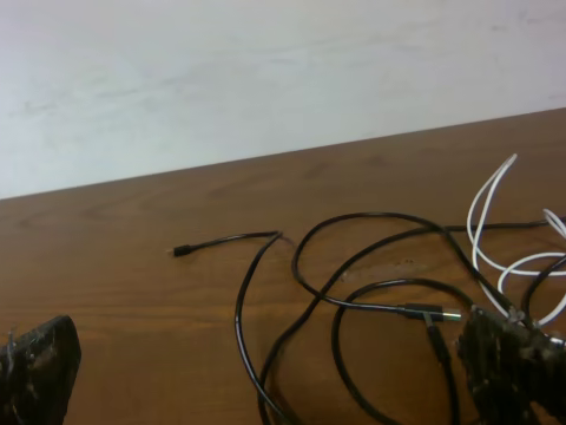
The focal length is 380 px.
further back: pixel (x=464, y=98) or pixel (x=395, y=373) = Pixel (x=464, y=98)
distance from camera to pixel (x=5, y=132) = 60.9 centimetres
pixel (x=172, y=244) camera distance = 44.7 centimetres
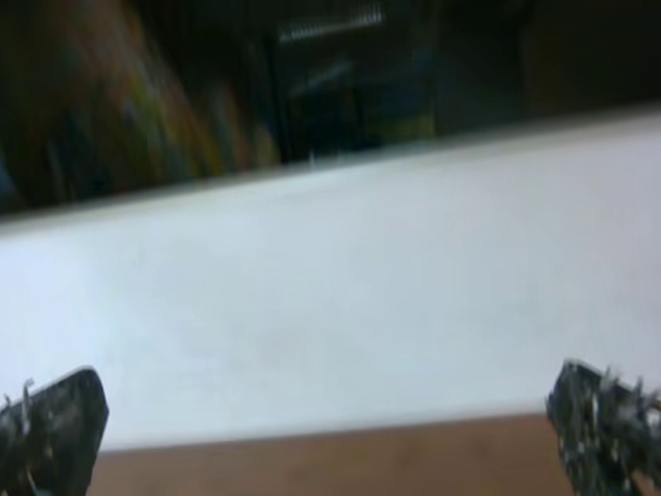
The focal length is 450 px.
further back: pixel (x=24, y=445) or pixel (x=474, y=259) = Pixel (x=474, y=259)
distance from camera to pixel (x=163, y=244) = 66.4 centimetres
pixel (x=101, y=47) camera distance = 73.4 centimetres
